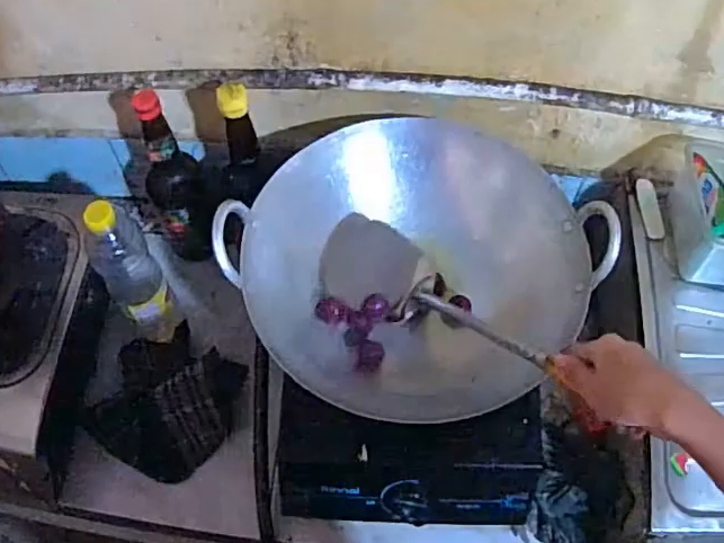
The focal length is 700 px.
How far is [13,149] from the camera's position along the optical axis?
0.869m

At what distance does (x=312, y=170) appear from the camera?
718mm

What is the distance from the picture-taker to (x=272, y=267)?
2.203ft

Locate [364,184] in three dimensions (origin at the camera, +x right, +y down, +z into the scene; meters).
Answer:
(0.003, -0.095, 0.753)

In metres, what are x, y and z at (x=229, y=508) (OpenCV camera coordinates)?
(-0.152, 0.271, 0.753)

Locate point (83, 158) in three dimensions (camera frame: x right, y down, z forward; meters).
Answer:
(-0.380, -0.158, 0.890)

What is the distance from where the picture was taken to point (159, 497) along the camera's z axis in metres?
0.748

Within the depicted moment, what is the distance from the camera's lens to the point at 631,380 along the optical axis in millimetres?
422

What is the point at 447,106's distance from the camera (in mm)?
756

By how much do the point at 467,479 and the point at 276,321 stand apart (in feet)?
0.853

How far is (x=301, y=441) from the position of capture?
2.296ft

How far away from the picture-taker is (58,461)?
2.462 ft

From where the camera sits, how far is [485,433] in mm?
694
